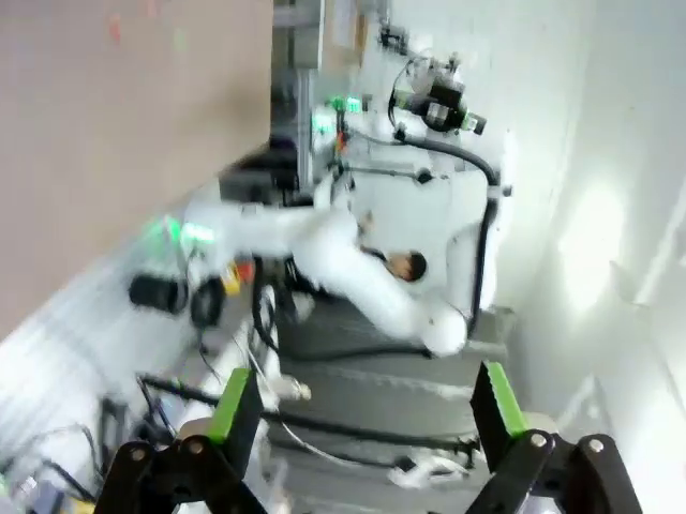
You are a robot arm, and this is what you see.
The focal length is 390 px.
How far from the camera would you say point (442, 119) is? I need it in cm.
roughly 58.3 cm

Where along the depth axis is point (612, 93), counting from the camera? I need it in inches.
roughly 82.8 in

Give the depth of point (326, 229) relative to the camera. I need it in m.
roughly 0.810 m

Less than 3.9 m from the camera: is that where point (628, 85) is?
yes

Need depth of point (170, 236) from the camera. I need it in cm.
roughly 81.8 cm

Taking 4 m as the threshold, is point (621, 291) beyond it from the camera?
no

